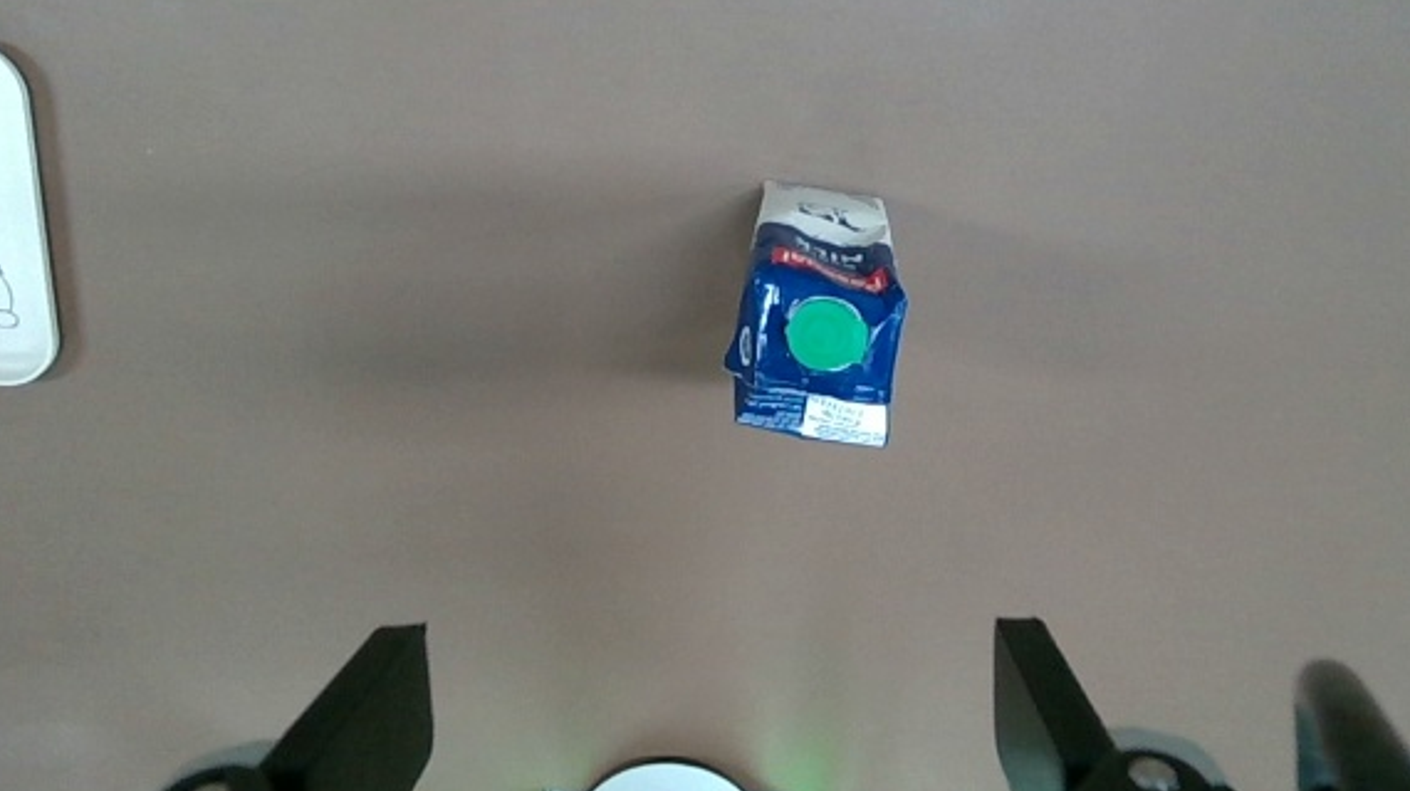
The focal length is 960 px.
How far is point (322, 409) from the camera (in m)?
0.634
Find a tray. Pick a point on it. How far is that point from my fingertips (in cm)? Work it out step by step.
Where the fingertips would meet: pixel (712, 636), depth ≈ 16.4 cm
Tray: pixel (6, 221), depth ≈ 59.4 cm
Ahead = object depth - fingertip depth = 59.4 - 16.4 = 43.0 cm
Right of the fingertips ≈ -47.2 cm
Down from the fingertips ≈ -10.2 cm
Straight-line distance = √(ahead² + right² + down²) = √(43.0² + (-47.2)² + (-10.2)²) = 64.7 cm
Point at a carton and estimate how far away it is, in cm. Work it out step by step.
Position in the image: (822, 342)
Opposite edges: (741, 301), (900, 326)
Size in the image = √((900 - 741)² + (326 - 301)²) = 161 px
Actual size ≈ 7.3 cm
Depth = focal length × actual size / size in the image = 960 × 7.3 / 161 = 43.5 cm
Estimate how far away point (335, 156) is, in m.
0.590
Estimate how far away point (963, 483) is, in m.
0.650
